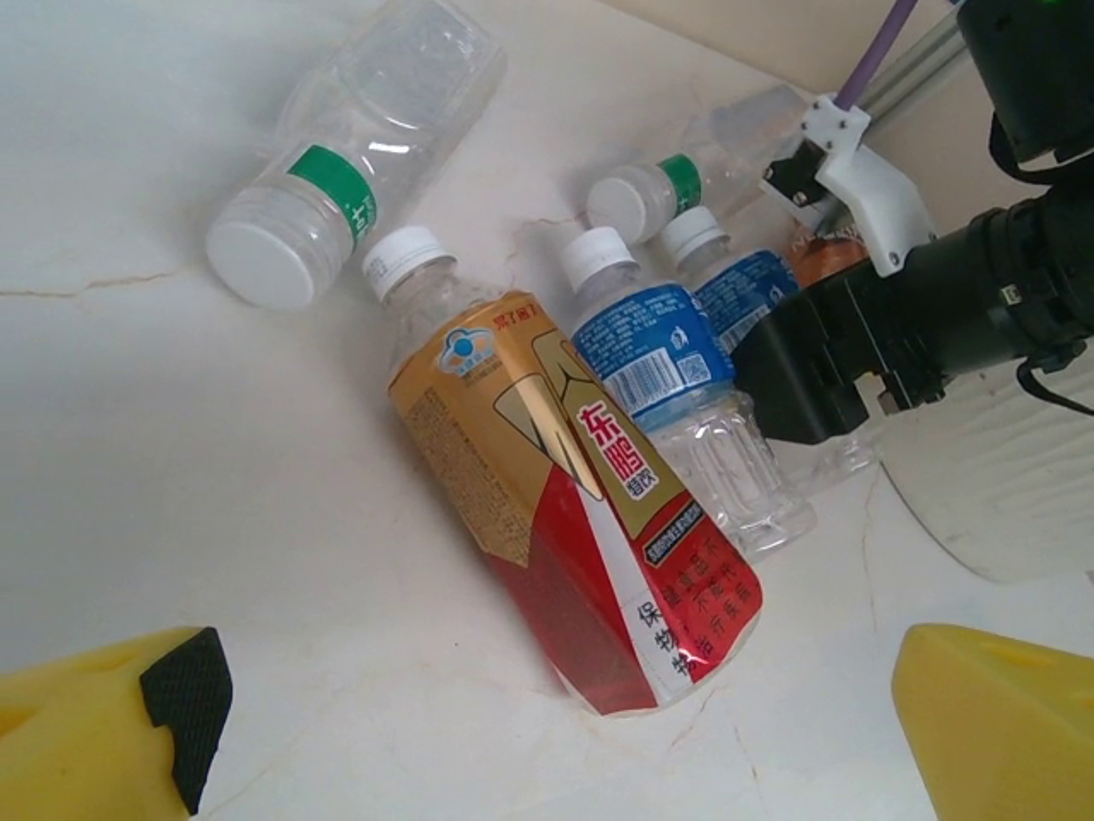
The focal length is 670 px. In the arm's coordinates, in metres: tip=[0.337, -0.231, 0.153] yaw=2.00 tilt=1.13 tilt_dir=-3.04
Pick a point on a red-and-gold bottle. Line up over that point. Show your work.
Red-and-gold bottle: pixel (563, 515)
Where the gripper would land: (295, 754)
Gap right in the picture ≈ 0.053 m
Gap up in the picture ≈ 0.064 m
Picture right, in the arm's axes = (cos(yaw), sin(yaw)) = (cos(2.00), sin(2.00)) = (-0.416, 0.909)
Picture up, in the arm's axes = (-sin(yaw), cos(yaw)) = (-0.909, -0.416)
Move = gap right * picture right + gap up * picture up = 0.053 * (-0.416, 0.909) + 0.064 * (-0.909, -0.416) = (-0.080, 0.022) m
Target = tip + move = (0.337, -0.231) + (-0.080, 0.022) = (0.257, -0.209) m
Distance to move = sqrt((-0.080)^2 + 0.022^2) = 0.083 m
Lined up already (within 0.02 m)? 0.083 >= 0.02, so no
